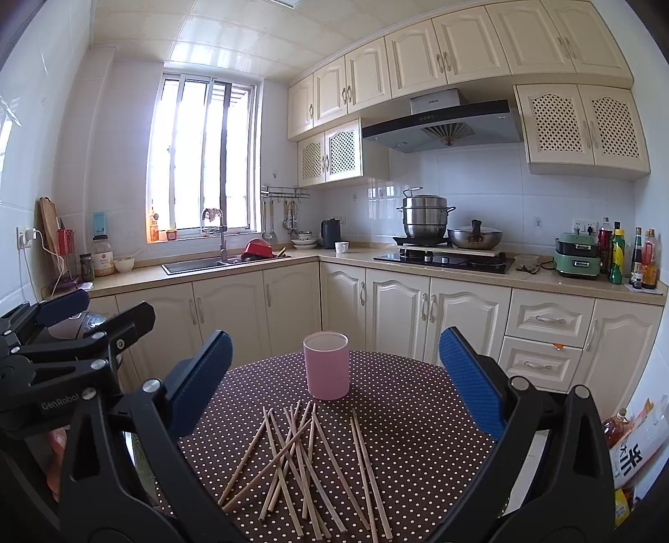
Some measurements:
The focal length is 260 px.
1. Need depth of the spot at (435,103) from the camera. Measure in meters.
1.163 meters or so.
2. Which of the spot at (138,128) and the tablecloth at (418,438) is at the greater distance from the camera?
It's the spot at (138,128).
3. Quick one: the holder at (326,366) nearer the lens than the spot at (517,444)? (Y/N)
N.
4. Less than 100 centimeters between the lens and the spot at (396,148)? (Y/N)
N.
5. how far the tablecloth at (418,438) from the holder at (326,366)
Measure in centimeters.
I'd say 19.4 centimeters.
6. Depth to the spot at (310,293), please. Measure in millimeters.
The camera is 1705 millimeters from the spot at (310,293).
